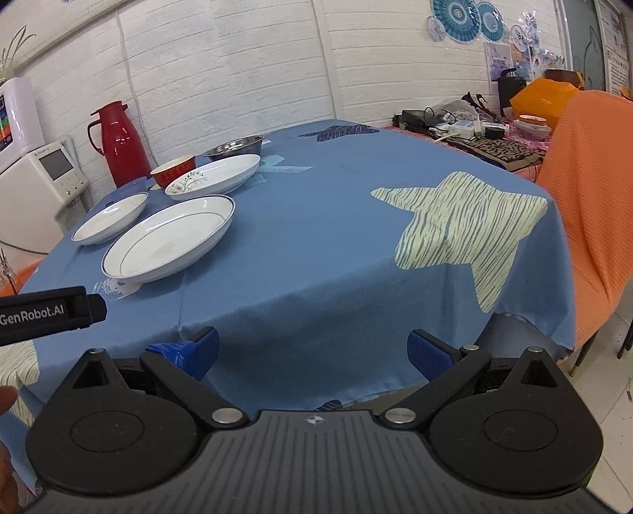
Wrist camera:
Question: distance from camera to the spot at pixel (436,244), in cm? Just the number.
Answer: 23.0

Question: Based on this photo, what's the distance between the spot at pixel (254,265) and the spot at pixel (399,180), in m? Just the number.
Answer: 0.217

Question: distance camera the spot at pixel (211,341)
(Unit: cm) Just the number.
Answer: 12.3

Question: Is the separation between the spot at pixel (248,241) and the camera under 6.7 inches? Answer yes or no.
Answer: no

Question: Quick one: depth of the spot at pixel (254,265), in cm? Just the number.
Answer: 25.3

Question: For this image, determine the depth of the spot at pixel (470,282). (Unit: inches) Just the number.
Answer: 9.8

